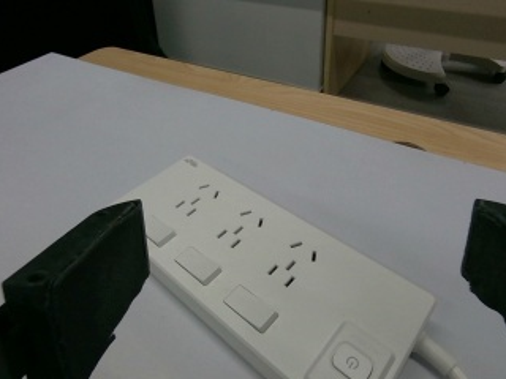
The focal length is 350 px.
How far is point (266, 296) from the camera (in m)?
0.191
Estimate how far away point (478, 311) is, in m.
0.207
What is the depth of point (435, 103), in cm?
154.3
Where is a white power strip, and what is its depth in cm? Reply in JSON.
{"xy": [320, 316], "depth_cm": 18.2}
